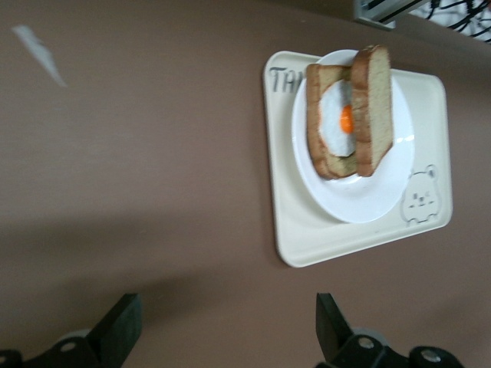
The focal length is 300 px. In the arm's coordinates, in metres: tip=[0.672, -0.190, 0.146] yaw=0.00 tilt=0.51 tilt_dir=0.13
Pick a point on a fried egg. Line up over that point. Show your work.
Fried egg: pixel (336, 126)
Where the gripper would land: (165, 248)
Error right in the picture ≈ 0.194 m
Error up in the picture ≈ 0.127 m
Picture right, in the arm's axes = (cos(yaw), sin(yaw)) = (cos(0.00), sin(0.00)) = (1.000, 0.000)
Picture up, in the arm's axes = (-sin(yaw), cos(yaw)) = (0.000, 1.000)
Move = error right × picture right + error up × picture up = 0.194 × (1.000, 0.000) + 0.127 × (0.000, 1.000) = (0.194, 0.127) m
Target = tip + move = (0.672, -0.190) + (0.194, 0.127) = (0.866, -0.063) m
Length of the move = √(0.194² + 0.127²) = 0.232 m
Lined up already (within 0.02 m)? 0.232 ≥ 0.02, so no
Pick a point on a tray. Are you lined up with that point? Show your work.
Tray: pixel (311, 237)
Where the gripper would land: (165, 248)
Error right in the picture ≈ 0.187 m
Error up in the picture ≈ -0.010 m, ignoring height (the point only appears above the landing spot because of the viewpoint)
Picture right, in the arm's axes = (cos(yaw), sin(yaw)) = (cos(0.00), sin(0.00)) = (1.000, 0.000)
Picture up, in the arm's axes = (-sin(yaw), cos(yaw)) = (0.000, 1.000)
Move = error right × picture right + error up × picture up = 0.187 × (1.000, 0.000) + (-0.010) × (0.000, 1.000) = (0.187, -0.010) m
Target = tip + move = (0.672, -0.190) + (0.187, -0.010) = (0.859, -0.200) m
Length of the move = √(0.187² + (-0.010)²) = 0.187 m
Lined up (within 0.02 m)? 0.187 ≥ 0.02, so no
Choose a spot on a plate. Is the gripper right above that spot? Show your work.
Plate: pixel (357, 199)
Where the gripper would land: (165, 248)
Error right in the picture ≈ 0.270 m
Error up in the picture ≈ 0.035 m
Picture right, in the arm's axes = (cos(yaw), sin(yaw)) = (cos(0.00), sin(0.00)) = (1.000, 0.000)
Picture up, in the arm's axes = (-sin(yaw), cos(yaw)) = (0.000, 1.000)
Move = error right × picture right + error up × picture up = 0.270 × (1.000, 0.000) + 0.035 × (0.000, 1.000) = (0.270, 0.035) m
Target = tip + move = (0.672, -0.190) + (0.270, 0.035) = (0.942, -0.155) m
Length of the move = √(0.270² + 0.035²) = 0.272 m
Lined up (within 0.02 m)? 0.272 ≥ 0.02, so no
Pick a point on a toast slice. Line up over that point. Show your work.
Toast slice: pixel (370, 68)
Where the gripper would land: (165, 248)
Error right in the picture ≈ 0.208 m
Error up in the picture ≈ 0.185 m
Picture right, in the arm's axes = (cos(yaw), sin(yaw)) = (cos(0.00), sin(0.00)) = (1.000, 0.000)
Picture up, in the arm's axes = (-sin(yaw), cos(yaw)) = (0.000, 1.000)
Move = error right × picture right + error up × picture up = 0.208 × (1.000, 0.000) + 0.185 × (0.000, 1.000) = (0.208, 0.185) m
Target = tip + move = (0.672, -0.190) + (0.208, 0.185) = (0.880, -0.005) m
Length of the move = √(0.208² + 0.185²) = 0.278 m
Lined up already (within 0.02 m)? 0.278 ≥ 0.02, so no
